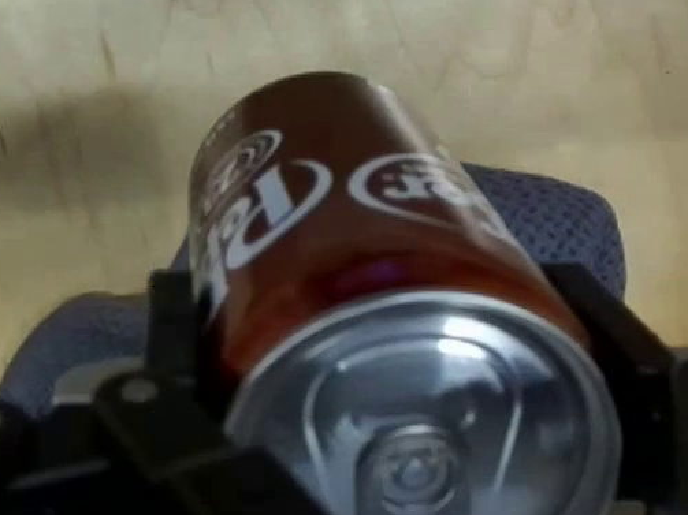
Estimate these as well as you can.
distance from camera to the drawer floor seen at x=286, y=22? Roughly 315 millimeters from the viewpoint.
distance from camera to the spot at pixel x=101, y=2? Roughly 308 millimeters from the viewpoint.
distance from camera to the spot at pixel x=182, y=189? Roughly 330 millimeters from the viewpoint.
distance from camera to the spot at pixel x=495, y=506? Roughly 144 millimeters from the viewpoint.
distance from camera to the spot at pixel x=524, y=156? Roughly 337 millimeters from the viewpoint.
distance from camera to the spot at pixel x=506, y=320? Roughly 135 millimeters from the viewpoint.
